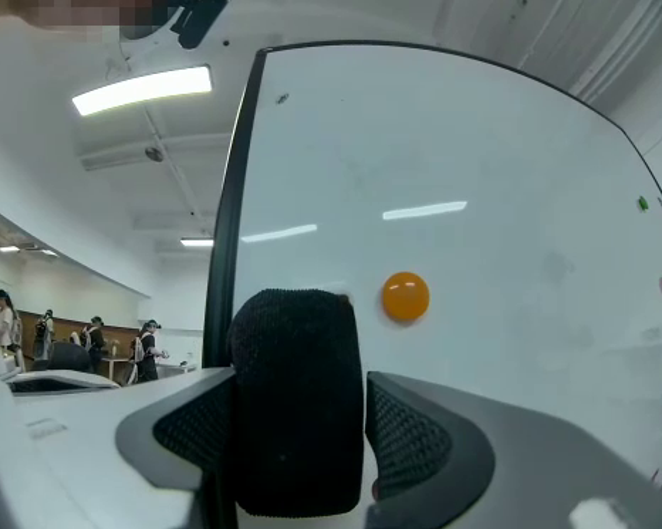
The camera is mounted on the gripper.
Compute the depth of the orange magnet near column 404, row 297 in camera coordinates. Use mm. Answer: Approx. 133 mm.
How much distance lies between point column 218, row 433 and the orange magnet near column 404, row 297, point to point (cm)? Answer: Approx. 12.6 cm.
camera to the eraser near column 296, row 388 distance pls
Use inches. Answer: Approx. 3.6 in.
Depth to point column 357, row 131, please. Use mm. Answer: Approx. 189 mm.
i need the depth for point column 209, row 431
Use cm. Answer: Approx. 6.9 cm.
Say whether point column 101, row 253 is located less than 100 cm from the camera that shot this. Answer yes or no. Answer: No.
